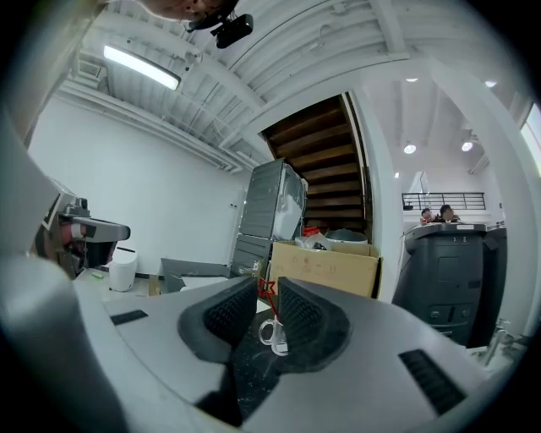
> What is the distance between the spot at 272,332 and the point at 190,172, measured point to point?
2.94 meters
> How far from the camera would you say the spot at 272,332 is?
0.28 meters
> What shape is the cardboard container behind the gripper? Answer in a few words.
Rectangular and boxy
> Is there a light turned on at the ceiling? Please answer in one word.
Yes
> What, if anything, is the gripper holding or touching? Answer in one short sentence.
Something thin and red with a white looped part appears between or just beyond the gripper's fingers, but it isn't clear whether they are touching it.
